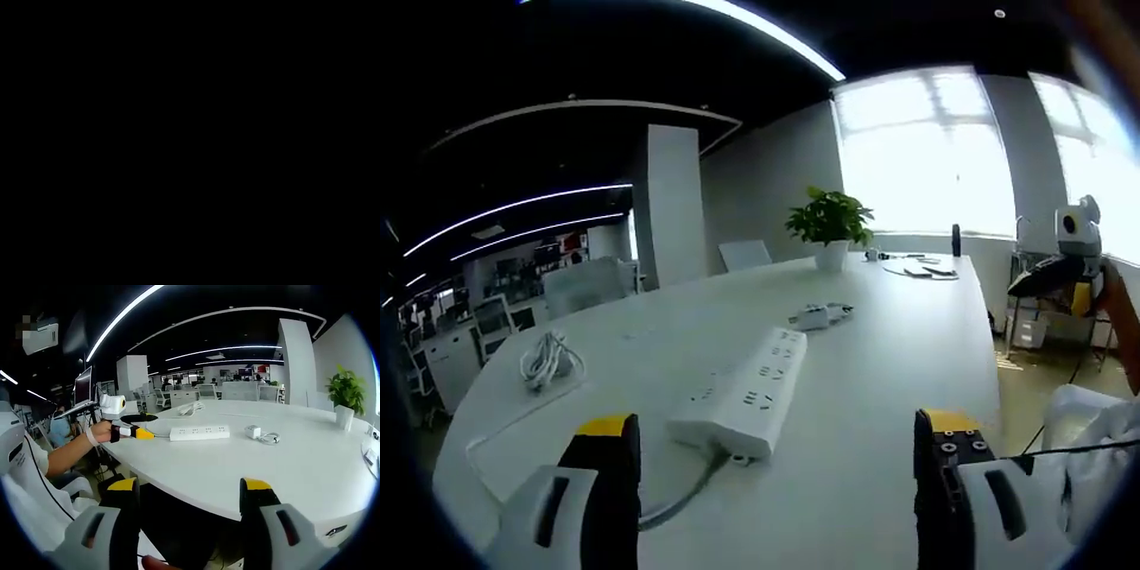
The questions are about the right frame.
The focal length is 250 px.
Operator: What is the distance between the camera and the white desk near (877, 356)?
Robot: Roughly 11.5 inches
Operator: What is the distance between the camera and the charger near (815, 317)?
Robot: Roughly 16.0 inches
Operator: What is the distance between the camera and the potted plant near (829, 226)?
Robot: Roughly 36.9 inches
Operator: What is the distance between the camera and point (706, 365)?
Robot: Roughly 12.7 inches
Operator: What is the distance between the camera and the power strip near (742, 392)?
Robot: Roughly 8.1 inches
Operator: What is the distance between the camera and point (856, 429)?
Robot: Roughly 7.1 inches
